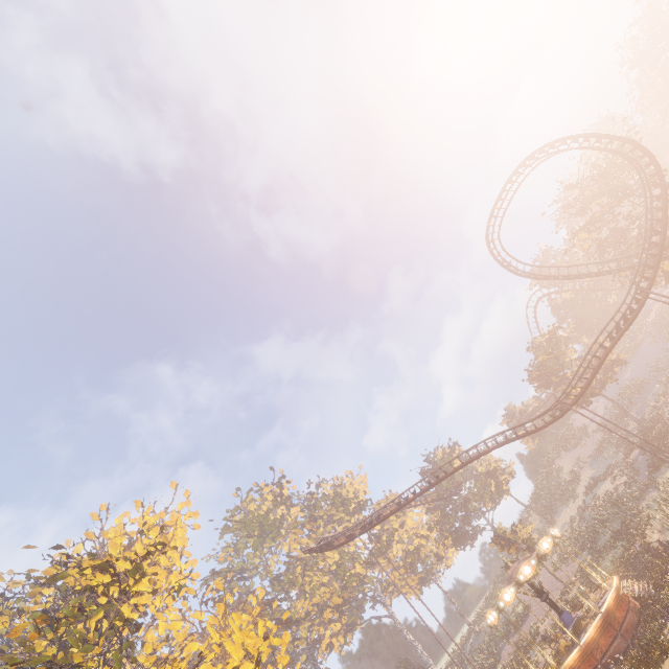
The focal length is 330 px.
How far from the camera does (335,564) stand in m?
51.7

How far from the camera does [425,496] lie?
2184 inches

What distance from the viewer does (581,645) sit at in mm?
17609

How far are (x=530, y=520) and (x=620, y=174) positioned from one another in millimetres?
57046

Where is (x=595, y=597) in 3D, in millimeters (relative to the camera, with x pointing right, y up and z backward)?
(15204, -15326, -19500)

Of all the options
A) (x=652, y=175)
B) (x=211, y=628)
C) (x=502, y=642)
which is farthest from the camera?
(x=502, y=642)

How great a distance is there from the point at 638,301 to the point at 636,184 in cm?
1588

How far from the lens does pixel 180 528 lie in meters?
18.8

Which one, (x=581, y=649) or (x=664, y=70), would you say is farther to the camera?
(x=664, y=70)

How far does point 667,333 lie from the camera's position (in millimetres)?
52719

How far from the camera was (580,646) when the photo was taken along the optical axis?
17641 millimetres

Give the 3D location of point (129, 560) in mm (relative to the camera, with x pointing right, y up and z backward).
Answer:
(-10238, -11280, -16672)

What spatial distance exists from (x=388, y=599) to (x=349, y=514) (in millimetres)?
16187

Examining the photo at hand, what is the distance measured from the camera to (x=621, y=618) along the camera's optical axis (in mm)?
18297

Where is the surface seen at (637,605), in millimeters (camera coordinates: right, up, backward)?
(17557, -15737, -19406)

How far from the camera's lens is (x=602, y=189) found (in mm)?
32812

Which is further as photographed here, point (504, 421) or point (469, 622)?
point (504, 421)

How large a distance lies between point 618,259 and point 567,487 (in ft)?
120

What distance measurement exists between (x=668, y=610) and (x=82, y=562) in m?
26.9

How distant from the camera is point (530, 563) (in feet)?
66.4

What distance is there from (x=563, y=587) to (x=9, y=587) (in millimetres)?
49134

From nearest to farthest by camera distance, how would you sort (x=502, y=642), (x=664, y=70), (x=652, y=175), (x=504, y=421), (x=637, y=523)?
(x=652, y=175) < (x=637, y=523) < (x=502, y=642) < (x=664, y=70) < (x=504, y=421)

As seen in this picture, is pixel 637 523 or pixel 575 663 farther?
pixel 637 523
